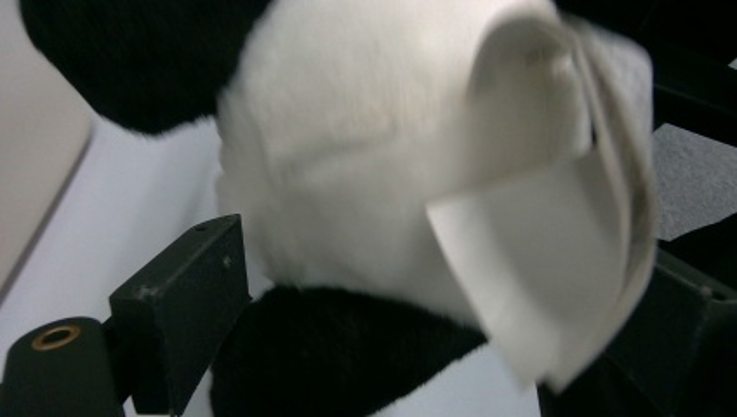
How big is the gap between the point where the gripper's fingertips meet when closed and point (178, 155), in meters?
0.220

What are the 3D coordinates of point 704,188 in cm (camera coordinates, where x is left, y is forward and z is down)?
(-103.3, 115.0, -6.2)

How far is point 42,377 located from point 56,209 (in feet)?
0.811

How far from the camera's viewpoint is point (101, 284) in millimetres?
221

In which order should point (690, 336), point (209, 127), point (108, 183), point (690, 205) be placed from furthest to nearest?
1. point (690, 205)
2. point (209, 127)
3. point (108, 183)
4. point (690, 336)

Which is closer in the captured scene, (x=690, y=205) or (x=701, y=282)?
(x=701, y=282)

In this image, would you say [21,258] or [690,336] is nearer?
[690,336]

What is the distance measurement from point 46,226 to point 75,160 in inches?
1.88

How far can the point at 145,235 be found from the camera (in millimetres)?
239

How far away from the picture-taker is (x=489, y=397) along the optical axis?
21.6cm

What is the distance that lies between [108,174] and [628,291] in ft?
0.972

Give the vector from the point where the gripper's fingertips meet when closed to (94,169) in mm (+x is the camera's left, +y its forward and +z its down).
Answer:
(198, 144, -35)

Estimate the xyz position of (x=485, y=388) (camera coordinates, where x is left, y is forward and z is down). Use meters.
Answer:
(-0.068, 0.218, 0.104)

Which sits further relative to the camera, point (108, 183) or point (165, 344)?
point (108, 183)

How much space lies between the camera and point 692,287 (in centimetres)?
6.4

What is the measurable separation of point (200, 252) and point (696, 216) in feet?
4.670

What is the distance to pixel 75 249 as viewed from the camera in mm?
230

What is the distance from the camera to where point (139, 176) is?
0.259 meters

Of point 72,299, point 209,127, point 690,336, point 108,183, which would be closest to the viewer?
point 690,336

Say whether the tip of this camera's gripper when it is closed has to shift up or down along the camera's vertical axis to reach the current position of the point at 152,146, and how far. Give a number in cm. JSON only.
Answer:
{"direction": "up", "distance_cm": 5.2}

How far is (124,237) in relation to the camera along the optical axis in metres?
0.237

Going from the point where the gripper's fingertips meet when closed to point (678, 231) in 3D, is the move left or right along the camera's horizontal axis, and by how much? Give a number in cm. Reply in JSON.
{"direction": "right", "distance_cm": 87.2}

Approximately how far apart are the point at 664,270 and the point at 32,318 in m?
0.283

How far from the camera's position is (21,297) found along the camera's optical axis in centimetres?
21.3

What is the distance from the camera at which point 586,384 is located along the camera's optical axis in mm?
293

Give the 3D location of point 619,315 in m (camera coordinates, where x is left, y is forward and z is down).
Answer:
(-0.050, 0.074, 0.021)
